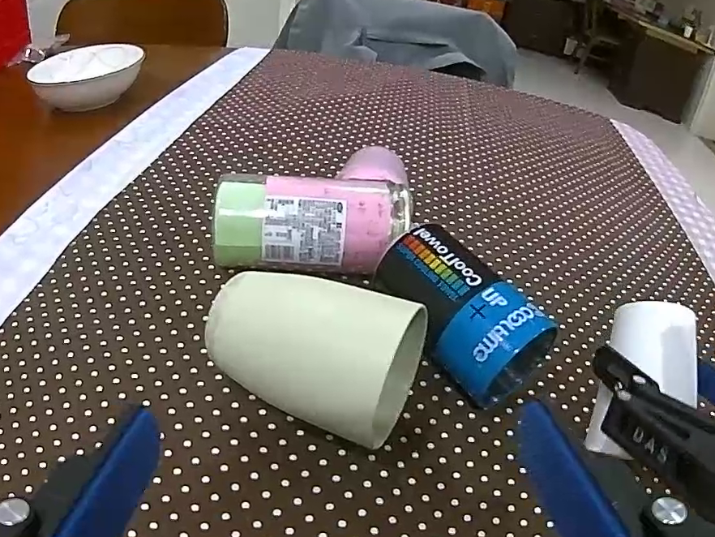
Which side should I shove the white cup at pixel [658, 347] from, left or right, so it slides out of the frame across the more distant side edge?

Right

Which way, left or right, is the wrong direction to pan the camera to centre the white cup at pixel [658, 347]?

Left

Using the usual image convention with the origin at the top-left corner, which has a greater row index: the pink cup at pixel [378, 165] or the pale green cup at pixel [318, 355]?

The pale green cup

